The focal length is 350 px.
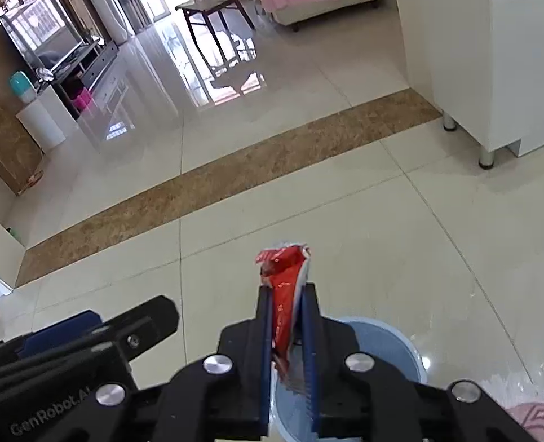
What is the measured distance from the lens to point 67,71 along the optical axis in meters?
2.73

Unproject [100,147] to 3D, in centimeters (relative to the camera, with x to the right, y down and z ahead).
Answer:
(-111.0, -46.4, 200.8)

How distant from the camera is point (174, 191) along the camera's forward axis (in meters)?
1.38

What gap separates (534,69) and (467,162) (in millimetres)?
388

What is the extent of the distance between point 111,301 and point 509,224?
1.27 m

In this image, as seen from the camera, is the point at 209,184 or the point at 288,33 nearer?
the point at 209,184

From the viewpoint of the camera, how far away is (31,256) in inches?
59.17

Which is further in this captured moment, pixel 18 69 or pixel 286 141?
pixel 18 69

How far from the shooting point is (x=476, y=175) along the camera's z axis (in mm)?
943

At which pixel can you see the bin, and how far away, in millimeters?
[392, 351], 535 millimeters

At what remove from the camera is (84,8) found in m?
3.63

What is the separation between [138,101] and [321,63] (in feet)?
4.48

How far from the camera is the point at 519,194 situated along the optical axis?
2.759 ft

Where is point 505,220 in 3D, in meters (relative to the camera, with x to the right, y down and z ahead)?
(0.647, 0.004, 0.808)

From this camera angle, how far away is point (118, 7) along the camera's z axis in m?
4.12

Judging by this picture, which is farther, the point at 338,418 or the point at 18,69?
the point at 18,69

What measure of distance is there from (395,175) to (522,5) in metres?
0.66

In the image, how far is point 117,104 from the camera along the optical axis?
8.096 ft

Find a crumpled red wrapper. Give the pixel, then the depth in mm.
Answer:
[283,300], 113 mm
